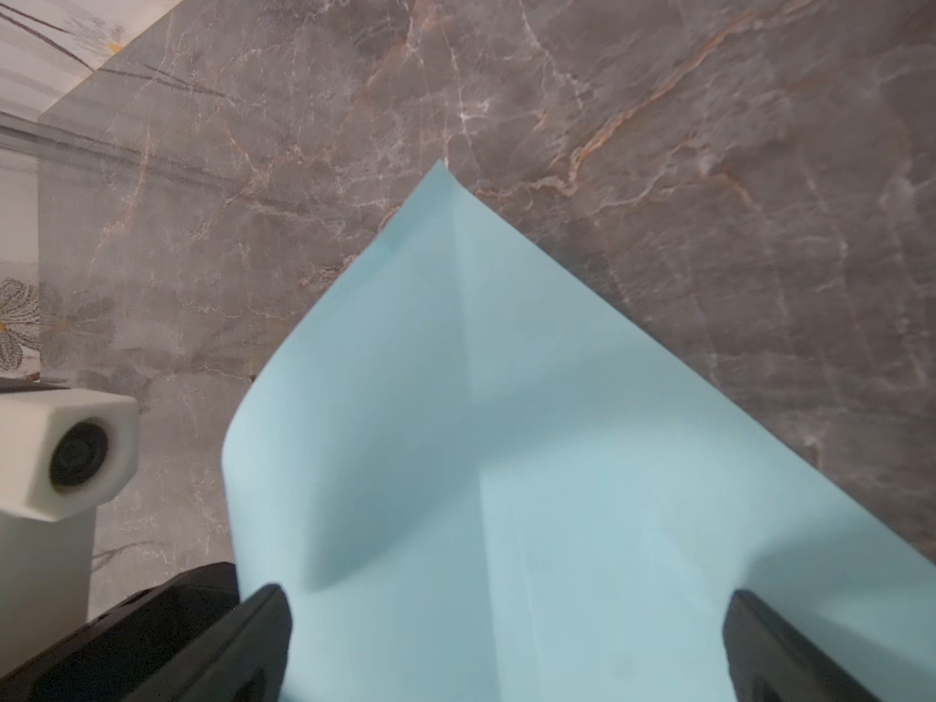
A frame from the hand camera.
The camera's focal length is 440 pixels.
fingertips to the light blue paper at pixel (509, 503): 3.0 centimetres.
